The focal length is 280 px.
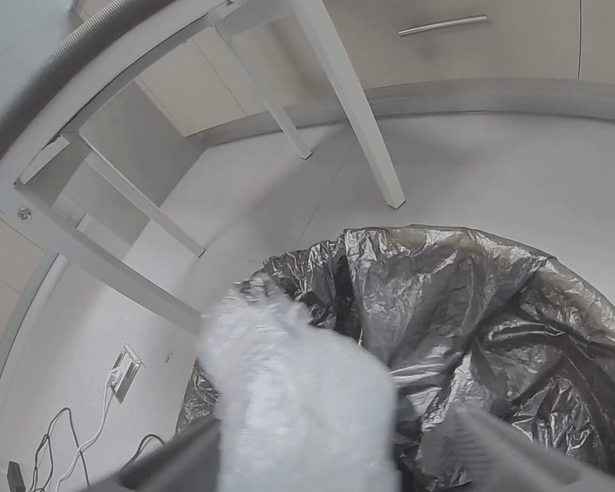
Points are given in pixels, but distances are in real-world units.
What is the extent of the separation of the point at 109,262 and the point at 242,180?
0.582 meters

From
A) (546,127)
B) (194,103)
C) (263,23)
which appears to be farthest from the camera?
(194,103)

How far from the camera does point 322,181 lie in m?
0.627

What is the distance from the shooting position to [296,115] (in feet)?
2.647

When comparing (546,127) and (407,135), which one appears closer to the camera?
(546,127)

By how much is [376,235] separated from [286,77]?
64.8 cm

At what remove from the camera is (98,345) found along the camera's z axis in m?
0.730

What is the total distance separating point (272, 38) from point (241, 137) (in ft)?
1.637

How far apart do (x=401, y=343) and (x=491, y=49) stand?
0.528 m

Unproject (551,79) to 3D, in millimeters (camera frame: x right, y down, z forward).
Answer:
(445, -325, 366)

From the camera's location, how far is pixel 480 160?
44.9cm

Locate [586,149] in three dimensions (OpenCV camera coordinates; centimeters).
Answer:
(48.9, -18.4, 34.4)

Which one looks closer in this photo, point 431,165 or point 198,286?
point 431,165

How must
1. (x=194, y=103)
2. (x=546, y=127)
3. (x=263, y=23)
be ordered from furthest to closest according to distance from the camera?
(x=194, y=103) → (x=546, y=127) → (x=263, y=23)

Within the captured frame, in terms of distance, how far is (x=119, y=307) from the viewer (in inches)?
30.65

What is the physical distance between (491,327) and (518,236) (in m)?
0.310

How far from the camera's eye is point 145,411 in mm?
489

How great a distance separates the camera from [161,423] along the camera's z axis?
1.482 ft

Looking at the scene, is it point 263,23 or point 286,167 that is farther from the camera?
point 286,167

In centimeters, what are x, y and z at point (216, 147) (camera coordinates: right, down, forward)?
(-38.1, -41.0, 112.7)

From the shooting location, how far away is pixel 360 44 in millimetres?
484

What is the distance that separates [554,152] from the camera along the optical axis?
14.86 inches

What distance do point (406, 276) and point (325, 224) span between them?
416 mm
